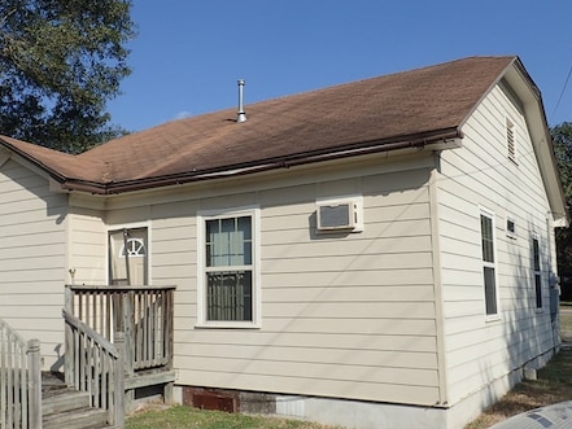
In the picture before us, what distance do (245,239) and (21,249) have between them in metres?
3.69

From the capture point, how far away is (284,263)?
7.06 meters

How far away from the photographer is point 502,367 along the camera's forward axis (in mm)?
8423

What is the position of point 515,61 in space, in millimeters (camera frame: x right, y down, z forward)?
(3446, -2304, 9153)

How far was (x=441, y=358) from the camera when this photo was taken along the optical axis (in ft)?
19.9

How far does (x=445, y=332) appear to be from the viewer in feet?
20.2

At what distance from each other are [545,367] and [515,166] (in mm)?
3868

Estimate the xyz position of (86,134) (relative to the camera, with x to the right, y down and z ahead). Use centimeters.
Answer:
(-673, -271, 1903)

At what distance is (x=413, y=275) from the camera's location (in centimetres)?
631

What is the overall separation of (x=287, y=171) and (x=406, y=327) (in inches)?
90.7

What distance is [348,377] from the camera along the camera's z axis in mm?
6537

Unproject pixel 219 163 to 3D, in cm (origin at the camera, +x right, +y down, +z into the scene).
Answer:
(-88, -67, 760)

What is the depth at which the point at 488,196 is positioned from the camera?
857 cm

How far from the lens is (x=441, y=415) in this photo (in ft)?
19.7

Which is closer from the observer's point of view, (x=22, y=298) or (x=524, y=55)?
(x=22, y=298)

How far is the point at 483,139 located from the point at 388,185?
261 centimetres

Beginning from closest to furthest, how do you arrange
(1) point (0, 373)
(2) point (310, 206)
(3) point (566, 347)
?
(1) point (0, 373) < (2) point (310, 206) < (3) point (566, 347)

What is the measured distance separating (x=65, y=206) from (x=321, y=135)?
3776mm

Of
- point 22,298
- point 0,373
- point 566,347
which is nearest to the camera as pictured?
point 0,373

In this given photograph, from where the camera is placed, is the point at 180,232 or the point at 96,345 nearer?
the point at 96,345

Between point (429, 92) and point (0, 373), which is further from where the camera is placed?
point (429, 92)

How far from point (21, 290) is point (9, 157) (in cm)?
209

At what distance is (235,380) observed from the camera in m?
7.27
